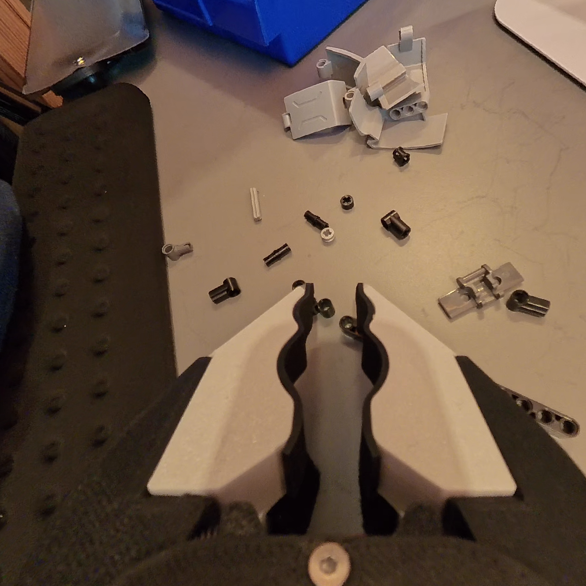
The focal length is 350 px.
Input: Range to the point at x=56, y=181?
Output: approximately 25.8 centimeters
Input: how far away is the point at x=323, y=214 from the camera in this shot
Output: approximately 20.8 centimeters
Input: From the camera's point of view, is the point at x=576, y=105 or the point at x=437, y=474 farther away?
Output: the point at x=576, y=105
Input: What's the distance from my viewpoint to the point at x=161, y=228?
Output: approximately 23.7 centimeters
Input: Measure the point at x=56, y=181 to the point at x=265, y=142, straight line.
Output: approximately 13.7 centimeters
